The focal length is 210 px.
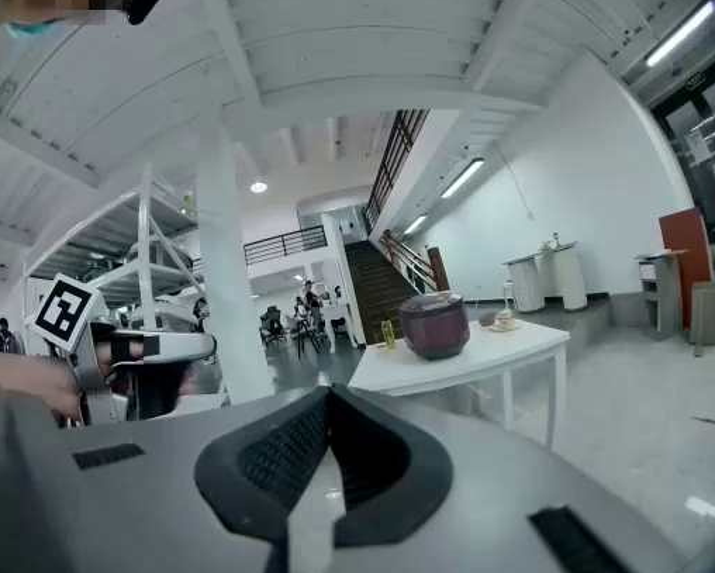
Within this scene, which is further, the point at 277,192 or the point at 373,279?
the point at 277,192

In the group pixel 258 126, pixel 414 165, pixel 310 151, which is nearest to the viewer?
pixel 258 126

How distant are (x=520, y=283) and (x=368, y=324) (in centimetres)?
227.3

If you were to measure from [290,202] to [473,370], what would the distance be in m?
8.187

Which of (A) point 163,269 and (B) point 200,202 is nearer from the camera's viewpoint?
(A) point 163,269

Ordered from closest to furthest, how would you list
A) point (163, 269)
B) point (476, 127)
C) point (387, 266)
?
point (163, 269) < point (476, 127) < point (387, 266)

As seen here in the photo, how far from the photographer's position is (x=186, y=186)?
5.476 meters

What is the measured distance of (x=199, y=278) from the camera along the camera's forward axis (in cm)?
114.4

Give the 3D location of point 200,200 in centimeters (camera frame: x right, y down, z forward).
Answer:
(-106.7, -59.5, 117.2)

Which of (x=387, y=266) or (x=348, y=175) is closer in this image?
(x=387, y=266)

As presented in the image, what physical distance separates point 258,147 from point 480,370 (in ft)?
25.755

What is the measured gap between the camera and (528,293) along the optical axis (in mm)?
2533

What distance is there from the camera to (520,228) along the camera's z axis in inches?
113.51

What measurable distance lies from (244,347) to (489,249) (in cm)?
421.5

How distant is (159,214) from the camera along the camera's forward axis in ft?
3.288

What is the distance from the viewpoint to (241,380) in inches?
43.78

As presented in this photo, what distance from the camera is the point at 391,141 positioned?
3774 millimetres

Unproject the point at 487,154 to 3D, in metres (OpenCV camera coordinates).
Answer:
(2.208, -2.169, 2.948)

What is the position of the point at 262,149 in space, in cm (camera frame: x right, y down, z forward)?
(-307.5, -456.5, 589.5)

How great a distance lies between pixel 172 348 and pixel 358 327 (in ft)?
10.271

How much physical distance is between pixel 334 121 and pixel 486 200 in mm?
5011

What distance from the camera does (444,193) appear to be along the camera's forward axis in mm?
3625

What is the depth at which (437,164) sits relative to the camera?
2.777m
